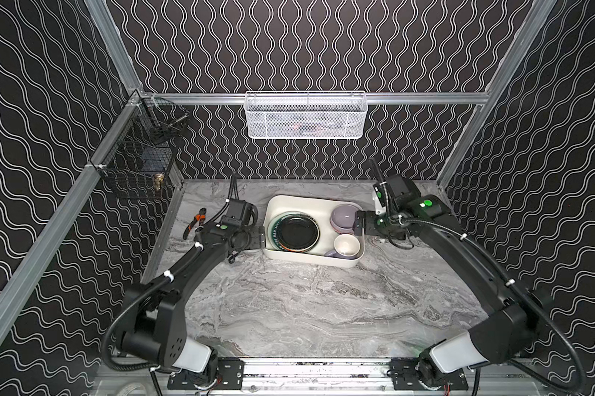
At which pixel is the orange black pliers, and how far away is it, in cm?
(202, 210), 111.2 cm
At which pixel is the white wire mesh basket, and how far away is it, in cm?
(339, 118), 96.3 cm
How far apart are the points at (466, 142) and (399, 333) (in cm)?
75.9
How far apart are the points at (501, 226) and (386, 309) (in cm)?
46.1
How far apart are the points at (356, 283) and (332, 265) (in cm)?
10.0
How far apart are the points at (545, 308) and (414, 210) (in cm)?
24.2
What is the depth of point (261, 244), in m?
0.816
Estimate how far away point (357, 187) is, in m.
1.218
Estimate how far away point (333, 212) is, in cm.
101.0
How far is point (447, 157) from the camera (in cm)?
116.5
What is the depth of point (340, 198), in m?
1.177
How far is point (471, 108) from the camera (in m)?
0.992
